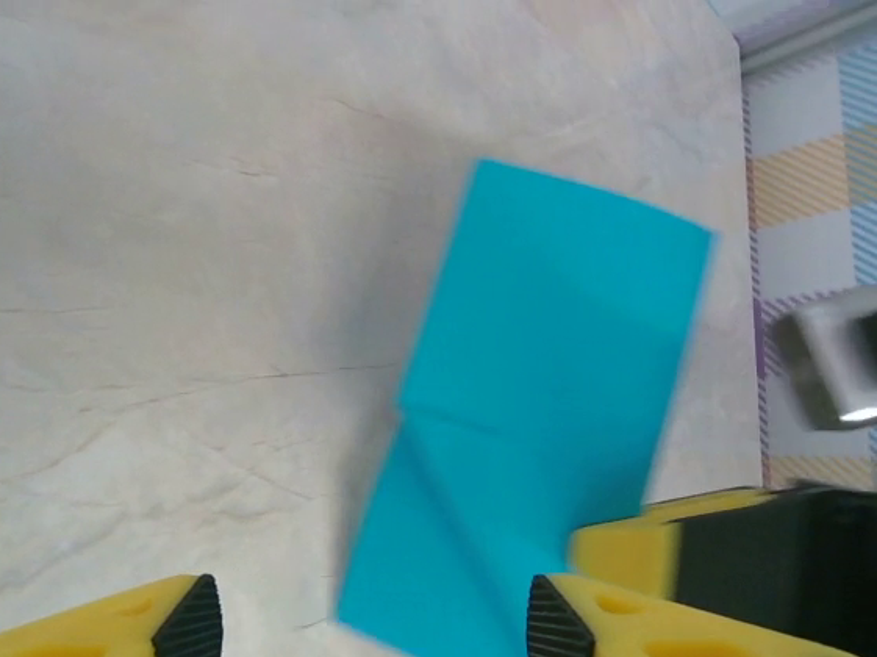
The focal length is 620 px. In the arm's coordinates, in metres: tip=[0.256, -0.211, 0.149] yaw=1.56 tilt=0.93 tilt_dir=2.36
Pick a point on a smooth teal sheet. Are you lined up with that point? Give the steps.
Smooth teal sheet: at (538, 387)
Going straight down, the gripper lands at: (76, 539)
Offset right in the image ≈ 0.126 m
Offset up in the image ≈ 0.050 m
Image right, in the arm's axes = (cos(yaw), sin(yaw)) = (cos(1.56), sin(1.56)) = (0.011, 1.000)
Image up, in the arm's axes = (-sin(yaw), cos(yaw)) = (-1.000, 0.011)
Move = offset right × image right + offset up × image up = 0.126 × (0.011, 1.000) + 0.050 × (-1.000, 0.011) = (-0.049, 0.127) m
New position = tip + move = (0.256, -0.211) + (-0.049, 0.127) = (0.207, -0.084) m
Length of the move = √((-0.049)² + 0.127²) = 0.136 m
Lined up (within 0.02 m)? 0.136 ≥ 0.02, so no
